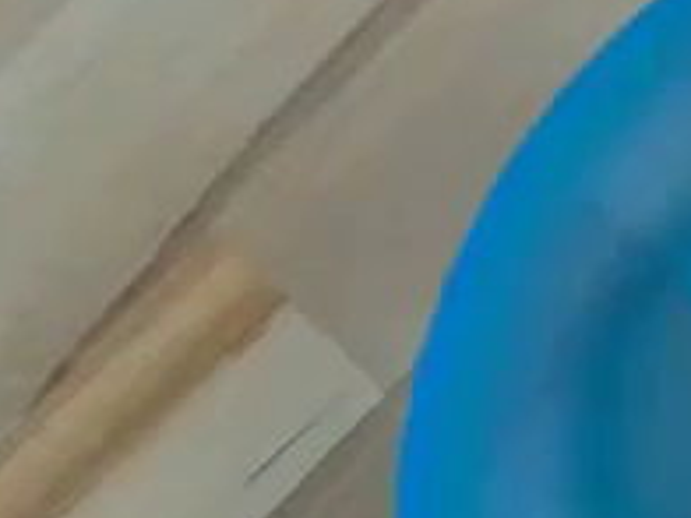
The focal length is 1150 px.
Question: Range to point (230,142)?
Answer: 21 cm

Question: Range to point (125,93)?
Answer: 20 cm

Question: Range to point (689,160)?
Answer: 19 cm

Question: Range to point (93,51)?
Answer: 20 cm

